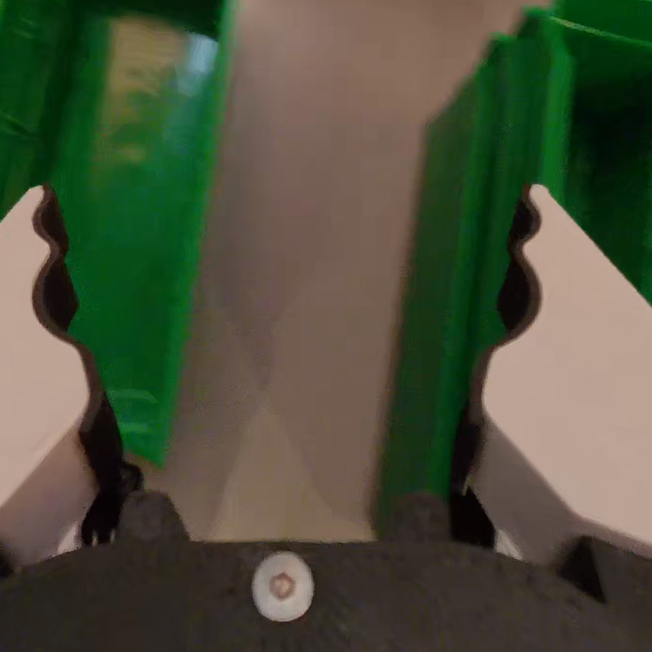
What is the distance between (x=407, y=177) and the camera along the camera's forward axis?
1.112 ft

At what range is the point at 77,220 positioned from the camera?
295 mm

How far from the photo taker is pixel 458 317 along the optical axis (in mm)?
244

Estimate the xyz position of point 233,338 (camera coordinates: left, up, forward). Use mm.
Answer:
(57, -5, 325)

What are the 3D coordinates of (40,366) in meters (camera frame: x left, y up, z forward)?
(0.041, -0.005, 0.076)

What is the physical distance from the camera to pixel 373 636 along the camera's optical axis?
53 millimetres

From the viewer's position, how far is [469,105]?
0.256 metres

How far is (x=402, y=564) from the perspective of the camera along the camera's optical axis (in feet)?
0.188

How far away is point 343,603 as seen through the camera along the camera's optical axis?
2.16 inches

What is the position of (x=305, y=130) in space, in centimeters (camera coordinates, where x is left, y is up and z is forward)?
(1.3, 12.7, 32.1)

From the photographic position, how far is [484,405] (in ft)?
0.251

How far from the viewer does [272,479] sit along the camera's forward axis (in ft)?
1.112

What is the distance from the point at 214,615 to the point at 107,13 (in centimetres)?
34.1
